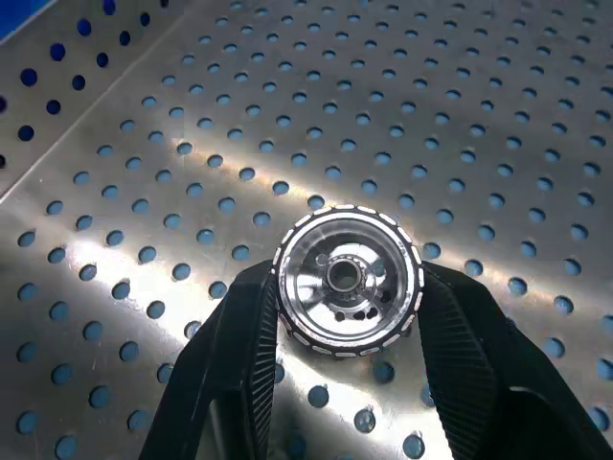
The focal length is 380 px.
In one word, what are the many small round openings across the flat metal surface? Holes
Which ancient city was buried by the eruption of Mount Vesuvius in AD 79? Pompeii was buried by the eruption of Mount Vesuvius in AD 79.
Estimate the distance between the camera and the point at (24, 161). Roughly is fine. The distance between the lens and the point at (24, 161) is 6 inches.
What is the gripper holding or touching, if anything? A round, shiny metal part
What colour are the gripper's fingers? The gripper's fingers are black.
